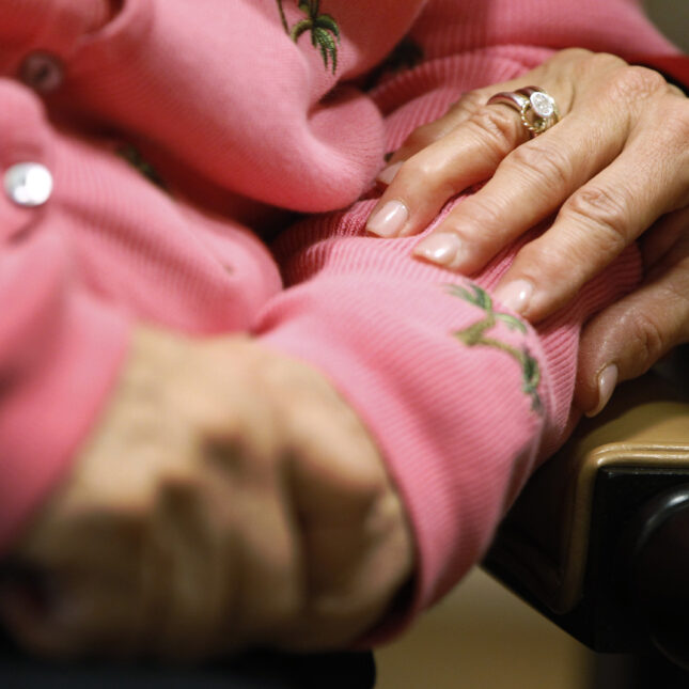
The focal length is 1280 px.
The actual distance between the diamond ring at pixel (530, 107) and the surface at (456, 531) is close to 5.8 inches.
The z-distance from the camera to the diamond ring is 14.6 inches.
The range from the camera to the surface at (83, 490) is 9.4 inches.
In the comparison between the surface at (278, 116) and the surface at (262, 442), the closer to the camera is the surface at (262, 442).
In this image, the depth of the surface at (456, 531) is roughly 11.0 inches.
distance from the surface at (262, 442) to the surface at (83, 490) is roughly 1.4 inches
